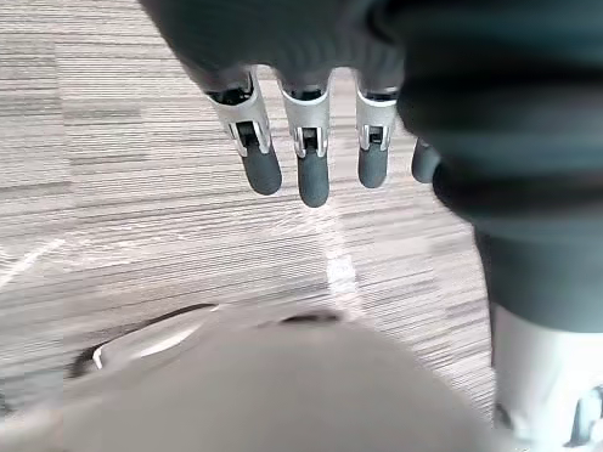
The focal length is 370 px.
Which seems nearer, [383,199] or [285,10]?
[285,10]

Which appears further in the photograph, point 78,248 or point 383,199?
point 383,199

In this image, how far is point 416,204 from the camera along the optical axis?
0.644 m

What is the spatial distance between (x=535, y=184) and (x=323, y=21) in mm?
46

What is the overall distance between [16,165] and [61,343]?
22.6cm

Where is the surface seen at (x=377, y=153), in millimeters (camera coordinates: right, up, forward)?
(33, 31, 158)

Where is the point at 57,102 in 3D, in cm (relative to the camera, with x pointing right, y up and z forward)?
(-31.3, 15.9, 52.9)

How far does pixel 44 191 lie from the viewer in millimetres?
506

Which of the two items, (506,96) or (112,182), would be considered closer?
(506,96)

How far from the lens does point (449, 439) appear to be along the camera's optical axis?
0.338 ft

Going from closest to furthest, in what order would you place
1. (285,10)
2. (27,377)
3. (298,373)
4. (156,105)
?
(285,10), (298,373), (27,377), (156,105)

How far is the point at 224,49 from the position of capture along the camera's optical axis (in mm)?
81

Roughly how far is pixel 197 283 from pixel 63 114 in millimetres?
277

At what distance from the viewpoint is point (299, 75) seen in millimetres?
90

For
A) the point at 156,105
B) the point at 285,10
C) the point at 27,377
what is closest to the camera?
the point at 285,10

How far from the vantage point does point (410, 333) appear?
1.960 ft

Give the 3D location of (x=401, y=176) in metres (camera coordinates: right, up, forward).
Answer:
(0.181, 0.089, 0.647)

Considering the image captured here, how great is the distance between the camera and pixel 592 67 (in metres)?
0.041

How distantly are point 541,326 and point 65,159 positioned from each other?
0.583 meters

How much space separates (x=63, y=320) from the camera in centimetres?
48.3

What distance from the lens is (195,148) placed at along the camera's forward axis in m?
0.563

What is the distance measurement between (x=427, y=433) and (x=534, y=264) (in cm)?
8.0

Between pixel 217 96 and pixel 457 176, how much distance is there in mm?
80
